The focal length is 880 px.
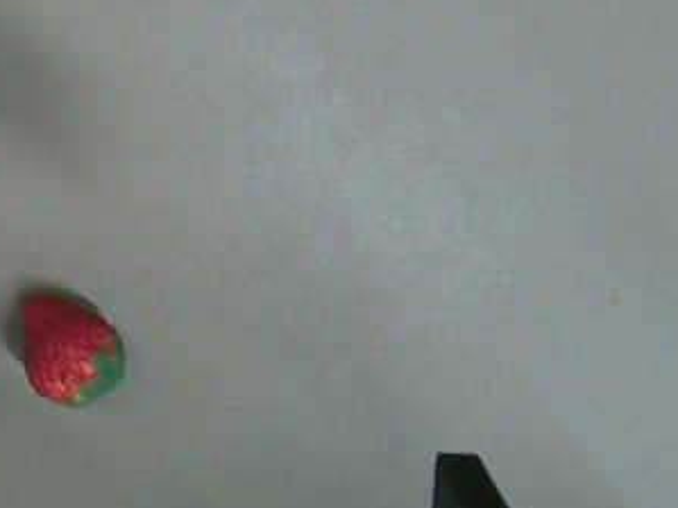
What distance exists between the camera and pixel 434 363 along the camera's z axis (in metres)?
0.34

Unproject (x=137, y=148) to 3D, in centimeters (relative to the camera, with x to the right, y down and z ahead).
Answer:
(-6.5, -3.4, 27.4)

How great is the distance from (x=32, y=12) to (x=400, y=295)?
6.37 inches

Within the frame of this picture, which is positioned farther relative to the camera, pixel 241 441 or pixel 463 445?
pixel 463 445

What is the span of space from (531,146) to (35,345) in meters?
0.18

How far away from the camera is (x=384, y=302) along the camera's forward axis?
325 millimetres

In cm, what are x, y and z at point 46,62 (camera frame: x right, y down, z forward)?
(-8.9, -5.8, 25.5)

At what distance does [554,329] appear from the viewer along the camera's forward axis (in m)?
0.35

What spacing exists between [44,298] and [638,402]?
0.24 metres

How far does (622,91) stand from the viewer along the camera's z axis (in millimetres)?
327

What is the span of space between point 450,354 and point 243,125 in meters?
0.12

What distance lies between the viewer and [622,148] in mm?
336

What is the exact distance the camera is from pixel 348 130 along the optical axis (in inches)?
11.68

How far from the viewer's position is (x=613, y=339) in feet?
1.20

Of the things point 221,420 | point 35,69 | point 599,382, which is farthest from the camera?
point 599,382

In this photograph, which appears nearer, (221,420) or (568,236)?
(221,420)

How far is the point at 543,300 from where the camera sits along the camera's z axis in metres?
0.35

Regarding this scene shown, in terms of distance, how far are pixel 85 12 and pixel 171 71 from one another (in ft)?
0.11

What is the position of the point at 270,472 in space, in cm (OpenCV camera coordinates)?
(-2.6, 8.1, 33.4)

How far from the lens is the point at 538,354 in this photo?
356 mm

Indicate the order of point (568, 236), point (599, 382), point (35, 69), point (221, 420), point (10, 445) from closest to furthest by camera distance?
point (35, 69) → point (10, 445) → point (221, 420) → point (568, 236) → point (599, 382)

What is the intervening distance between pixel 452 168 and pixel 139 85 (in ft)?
0.38

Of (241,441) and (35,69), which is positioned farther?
(241,441)
